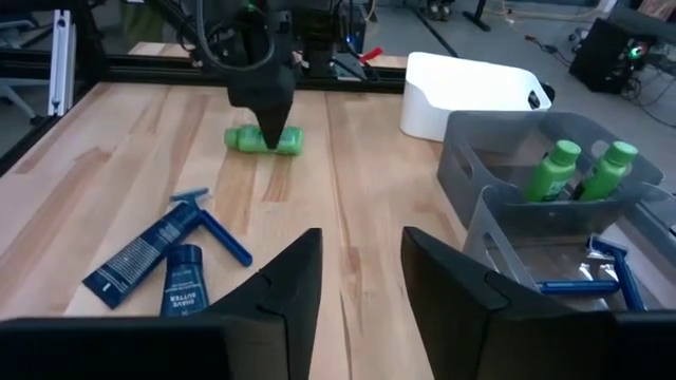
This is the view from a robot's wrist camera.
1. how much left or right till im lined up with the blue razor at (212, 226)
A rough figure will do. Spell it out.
left thirteen centimetres
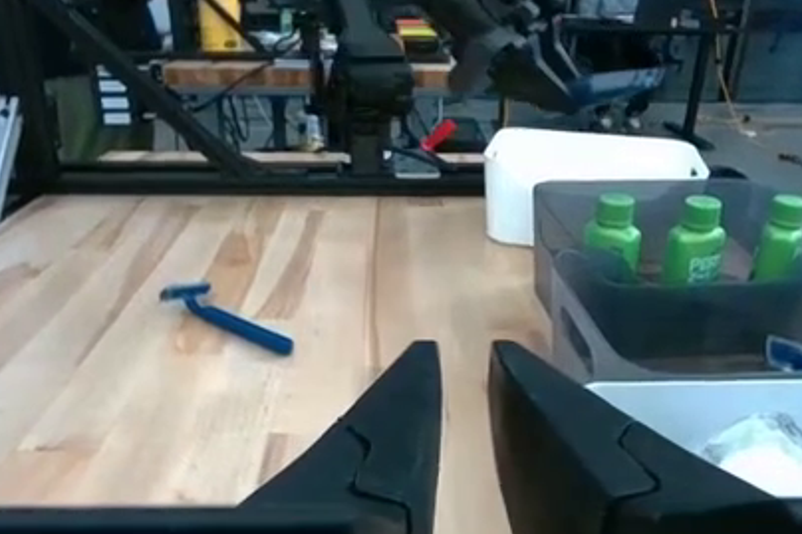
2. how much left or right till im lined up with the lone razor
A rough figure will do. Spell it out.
left fourteen centimetres
